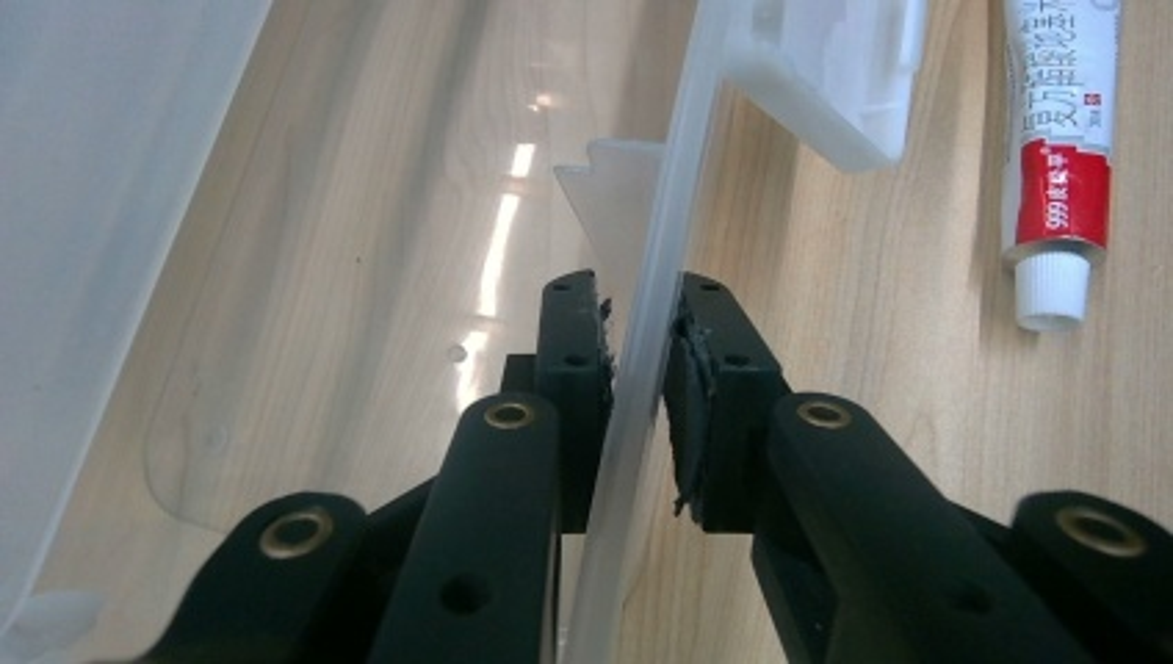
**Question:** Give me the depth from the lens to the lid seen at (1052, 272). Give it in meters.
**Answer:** 0.14m, roughly.

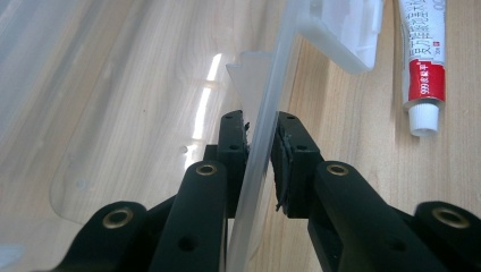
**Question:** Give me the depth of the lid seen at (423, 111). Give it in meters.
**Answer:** 0.14m, roughly.

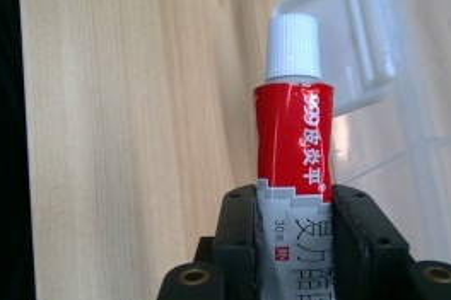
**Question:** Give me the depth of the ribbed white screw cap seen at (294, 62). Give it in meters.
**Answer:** 0.09m, roughly.

